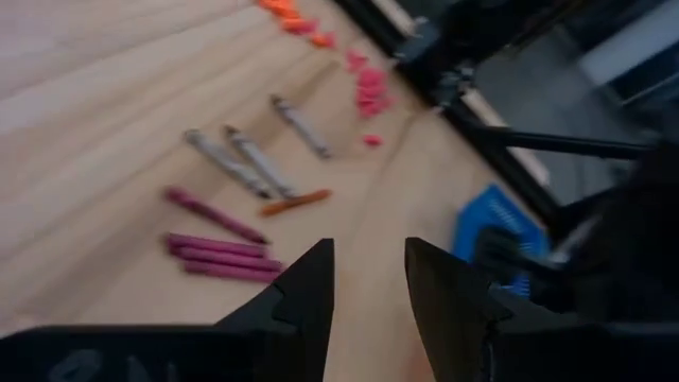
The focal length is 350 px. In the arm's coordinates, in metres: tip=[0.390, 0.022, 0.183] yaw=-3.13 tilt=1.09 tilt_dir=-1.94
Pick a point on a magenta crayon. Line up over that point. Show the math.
Magenta crayon: pixel (177, 195)
Spot straight below the gripper: (200, 350)
Error right in the picture ≈ -0.045 m
Error up in the picture ≈ 0.106 m
Picture right, in the arm's axes = (cos(yaw), sin(yaw)) = (cos(-3.13), sin(-3.13)) = (-1.000, -0.012)
Picture up, in the arm's axes = (-sin(yaw), cos(yaw)) = (0.012, -1.000)
Move = error right × picture right + error up × picture up = -0.045 × (-1.000, -0.012) + 0.106 × (0.012, -1.000) = (0.046, -0.105) m
Target = tip + move = (0.390, 0.022) + (0.046, -0.105) = (0.436, -0.083) m
Length of the move = √(0.046² + (-0.105)²) = 0.115 m
Lined up already (within 0.02 m)? 0.115 ≥ 0.02, so no
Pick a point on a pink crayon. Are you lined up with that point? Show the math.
Pink crayon: pixel (177, 240)
Spot straight below the gripper: (200, 350)
Error right in the picture ≈ -0.035 m
Error up in the picture ≈ 0.069 m
Picture right, in the arm's axes = (cos(yaw), sin(yaw)) = (cos(-3.13), sin(-3.13)) = (-1.000, -0.012)
Picture up, in the arm's axes = (-sin(yaw), cos(yaw)) = (0.012, -1.000)
Move = error right × picture right + error up × picture up = -0.035 × (-1.000, -0.012) + 0.069 × (0.012, -1.000) = (0.036, -0.069) m
Target = tip + move = (0.390, 0.022) + (0.036, -0.069) = (0.426, -0.047) m
Length of the move = √(0.036² + (-0.069)²) = 0.078 m
Lined up (within 0.02 m)? 0.078 ≥ 0.02, so no
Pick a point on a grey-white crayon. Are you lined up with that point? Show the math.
Grey-white crayon: pixel (213, 152)
Spot straight below the gripper: (200, 350)
Error right in the picture ≈ -0.028 m (measured parallel to the ground, though from here the point appears right of the landing spot)
Error up in the picture ≈ 0.157 m
Picture right, in the arm's axes = (cos(yaw), sin(yaw)) = (cos(-3.13), sin(-3.13)) = (-1.000, -0.012)
Picture up, in the arm's axes = (-sin(yaw), cos(yaw)) = (0.012, -1.000)
Move = error right × picture right + error up × picture up = -0.028 × (-1.000, -0.012) + 0.157 × (0.012, -1.000) = (0.030, -0.157) m
Target = tip + move = (0.390, 0.022) + (0.030, -0.157) = (0.420, -0.135) m
Length of the move = √(0.030² + (-0.157)²) = 0.160 m
Lined up (within 0.02 m)? 0.160 ≥ 0.02, so no
